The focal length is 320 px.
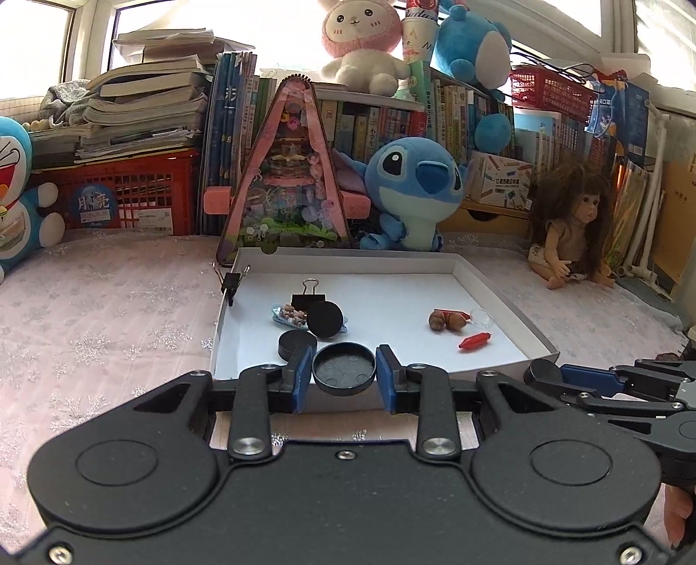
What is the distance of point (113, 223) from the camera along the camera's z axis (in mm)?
436

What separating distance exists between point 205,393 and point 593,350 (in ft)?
1.435

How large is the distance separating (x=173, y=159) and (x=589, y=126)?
0.905 m

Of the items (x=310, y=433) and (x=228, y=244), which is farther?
(x=228, y=244)

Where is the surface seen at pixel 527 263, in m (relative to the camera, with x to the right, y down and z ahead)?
(0.346, -0.021, 0.553)

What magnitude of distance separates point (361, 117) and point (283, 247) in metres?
0.276

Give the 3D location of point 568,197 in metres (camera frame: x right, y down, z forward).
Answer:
(0.398, -0.137, 0.471)

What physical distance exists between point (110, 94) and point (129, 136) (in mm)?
81

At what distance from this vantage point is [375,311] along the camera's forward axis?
35.2cm

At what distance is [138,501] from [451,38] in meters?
0.698

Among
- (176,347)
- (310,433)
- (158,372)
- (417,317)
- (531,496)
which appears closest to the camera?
(531,496)

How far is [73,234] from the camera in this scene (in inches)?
15.70

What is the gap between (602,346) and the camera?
1.082 feet

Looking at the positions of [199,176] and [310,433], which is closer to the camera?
[310,433]

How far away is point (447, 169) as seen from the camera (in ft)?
1.334

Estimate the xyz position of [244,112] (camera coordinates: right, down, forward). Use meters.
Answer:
(-0.152, -0.242, 0.428)

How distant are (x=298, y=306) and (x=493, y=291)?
23.5cm

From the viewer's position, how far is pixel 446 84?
0.521 meters

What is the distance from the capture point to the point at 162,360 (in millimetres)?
236

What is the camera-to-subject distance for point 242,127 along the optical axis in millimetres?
437

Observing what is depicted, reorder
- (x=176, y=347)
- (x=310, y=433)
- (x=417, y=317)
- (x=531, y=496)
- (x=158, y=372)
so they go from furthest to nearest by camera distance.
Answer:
(x=417, y=317) > (x=176, y=347) > (x=158, y=372) > (x=310, y=433) > (x=531, y=496)

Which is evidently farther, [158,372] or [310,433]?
[158,372]

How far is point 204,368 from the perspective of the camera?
240 mm
